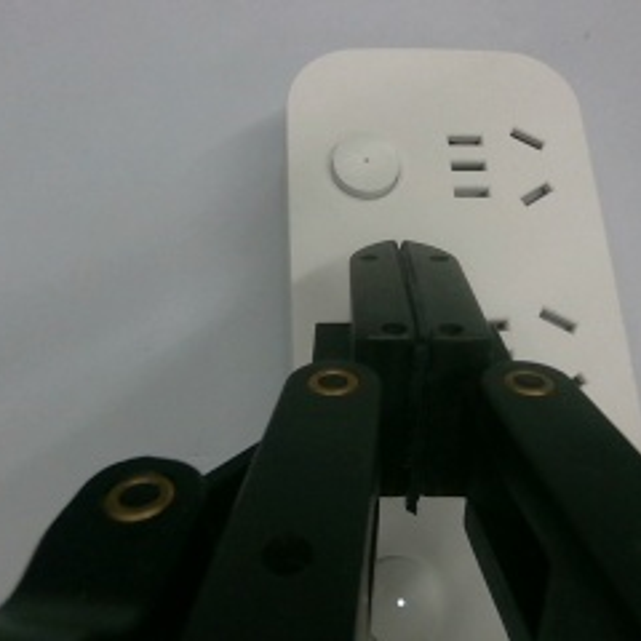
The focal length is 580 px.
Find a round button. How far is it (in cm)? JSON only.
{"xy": [364, 156], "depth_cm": 13.0}
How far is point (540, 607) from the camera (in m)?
0.064
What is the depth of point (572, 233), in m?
0.129
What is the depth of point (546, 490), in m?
0.060
